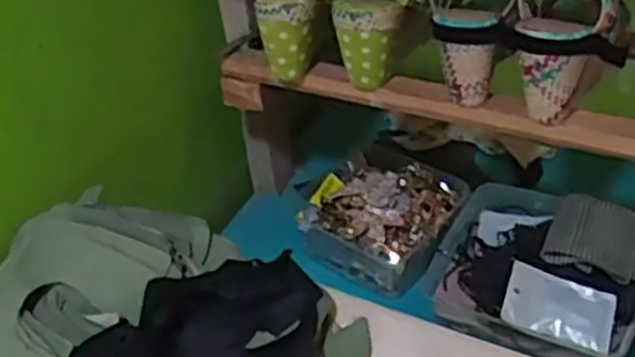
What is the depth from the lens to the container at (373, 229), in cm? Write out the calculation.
Edge pixels: (302, 184), (435, 250)
True span across the line of sight ~ 17.2 cm
Span in pixels = sqrt((435 - 302)**2 + (250 - 184)**2) = 148 px
Focal length ~ 790 px
Distance = focal length * true span / span in pixels = 790 * 17.2 / 148 = 91.8 cm
